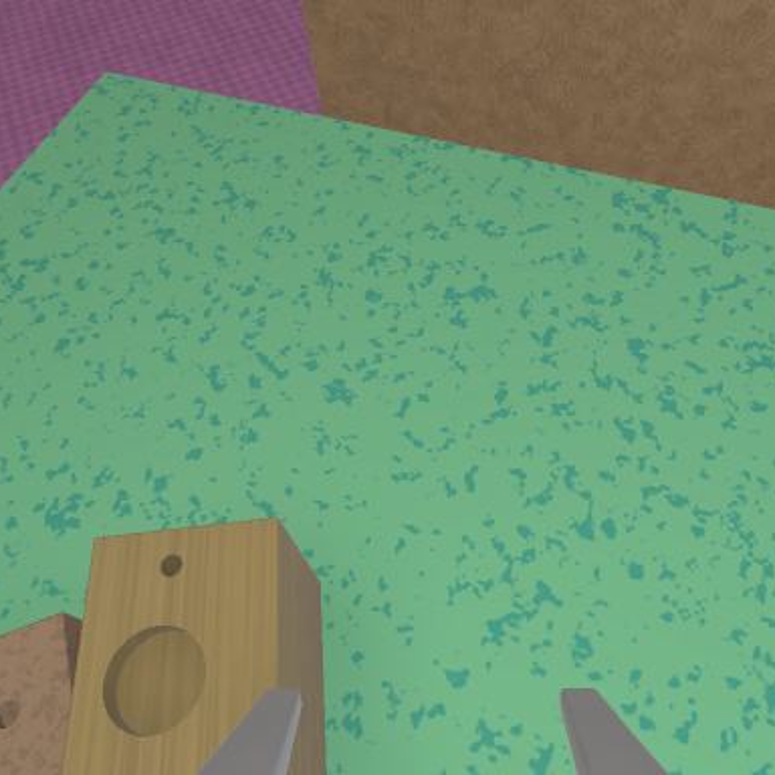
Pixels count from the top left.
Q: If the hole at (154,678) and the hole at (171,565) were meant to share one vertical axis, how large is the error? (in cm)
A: ~2.4 cm
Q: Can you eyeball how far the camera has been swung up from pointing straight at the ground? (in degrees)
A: ~30 degrees
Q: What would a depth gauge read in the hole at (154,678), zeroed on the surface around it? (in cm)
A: ~0.6 cm
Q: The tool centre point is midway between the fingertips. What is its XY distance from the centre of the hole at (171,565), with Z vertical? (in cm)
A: ~6.6 cm
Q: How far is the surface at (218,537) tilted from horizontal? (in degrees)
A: ~0 degrees
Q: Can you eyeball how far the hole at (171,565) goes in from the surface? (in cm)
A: ~0.9 cm
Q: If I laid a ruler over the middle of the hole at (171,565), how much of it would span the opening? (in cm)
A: ~0.5 cm
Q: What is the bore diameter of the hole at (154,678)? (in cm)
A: ~2.2 cm
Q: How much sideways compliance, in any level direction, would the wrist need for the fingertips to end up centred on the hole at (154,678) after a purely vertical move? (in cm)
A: ~5.9 cm
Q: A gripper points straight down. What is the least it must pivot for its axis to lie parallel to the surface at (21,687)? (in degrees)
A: ~90 degrees
